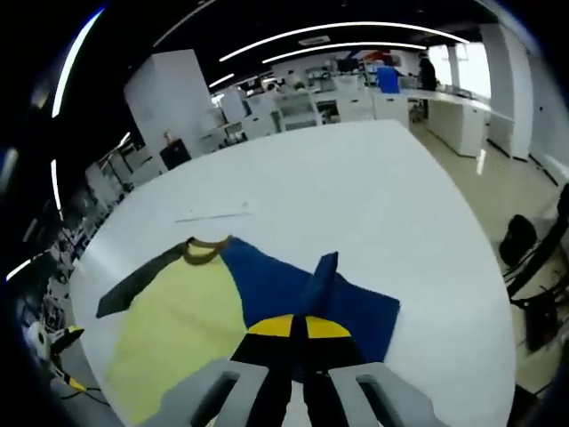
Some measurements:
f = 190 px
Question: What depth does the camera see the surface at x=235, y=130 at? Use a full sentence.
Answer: The camera depth at the surface at x=235, y=130 is 103.1 in.

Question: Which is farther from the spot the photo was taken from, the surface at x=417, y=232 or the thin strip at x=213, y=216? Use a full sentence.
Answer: Of the surface at x=417, y=232 and the thin strip at x=213, y=216, the one sitting further away is the thin strip at x=213, y=216.

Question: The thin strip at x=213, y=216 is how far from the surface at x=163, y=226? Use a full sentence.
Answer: The 3D distance between the surface at x=163, y=226 and the thin strip at x=213, y=216 comes to 9.2 in.

